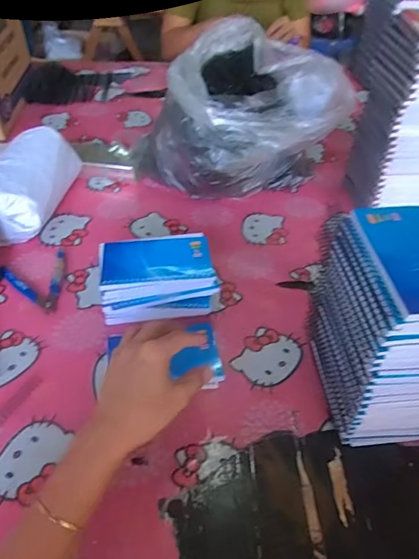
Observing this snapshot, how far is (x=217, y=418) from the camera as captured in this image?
471 mm

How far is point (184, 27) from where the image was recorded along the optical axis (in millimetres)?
1249

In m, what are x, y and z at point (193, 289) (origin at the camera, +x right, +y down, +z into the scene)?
(-0.019, 0.012, 0.521)

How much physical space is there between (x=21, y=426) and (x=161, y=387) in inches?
7.56

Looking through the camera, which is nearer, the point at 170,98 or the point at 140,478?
the point at 140,478

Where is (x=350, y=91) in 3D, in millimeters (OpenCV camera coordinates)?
(238, -318, 736)

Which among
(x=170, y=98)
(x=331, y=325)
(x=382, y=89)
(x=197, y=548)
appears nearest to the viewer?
(x=197, y=548)

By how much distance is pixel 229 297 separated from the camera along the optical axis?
0.601 meters

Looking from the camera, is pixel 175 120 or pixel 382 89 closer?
pixel 382 89

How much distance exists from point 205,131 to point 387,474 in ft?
1.743

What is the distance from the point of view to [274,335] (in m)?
0.555

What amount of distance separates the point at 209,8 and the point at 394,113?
0.867 metres

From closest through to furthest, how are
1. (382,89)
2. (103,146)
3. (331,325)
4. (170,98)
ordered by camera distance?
(331,325) < (382,89) < (170,98) < (103,146)

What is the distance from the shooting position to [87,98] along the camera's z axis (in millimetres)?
1075

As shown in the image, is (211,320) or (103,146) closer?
(211,320)

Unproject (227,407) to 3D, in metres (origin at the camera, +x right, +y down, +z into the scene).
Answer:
(0.019, 0.141, 0.482)

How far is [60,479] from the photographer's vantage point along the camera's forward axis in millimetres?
326

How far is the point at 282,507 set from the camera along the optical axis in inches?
16.11

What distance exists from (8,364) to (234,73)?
52.9 cm

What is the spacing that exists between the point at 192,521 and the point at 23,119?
0.892m

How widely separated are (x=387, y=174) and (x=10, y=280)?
56.5 centimetres

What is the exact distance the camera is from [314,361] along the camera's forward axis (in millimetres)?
523

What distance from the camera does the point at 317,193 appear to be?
77.8 cm
